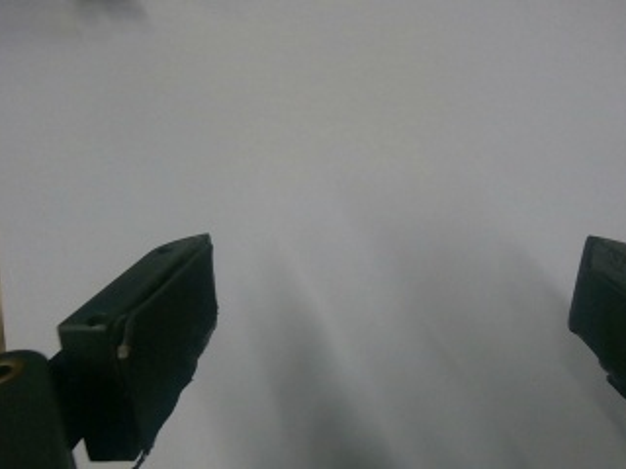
Which would the camera see as farther away: the spot at [143, 32] or the spot at [313, 417]?
a) the spot at [143, 32]
b) the spot at [313, 417]
Answer:
a) the spot at [143, 32]
4 cm: is the spot at [112, 341] farther than that from the camera?
a) Yes
b) No
Answer:
a) Yes
distance camera the spot at [505, 342]
a) 27.1 cm
b) 55.4 cm
c) 6.4 cm
d) 13.2 cm
Answer:
d) 13.2 cm
Looking at this photo, is the spot at [591, 157] farther from the camera than the spot at [333, 67]?
a) Yes
b) No
Answer:
b) No
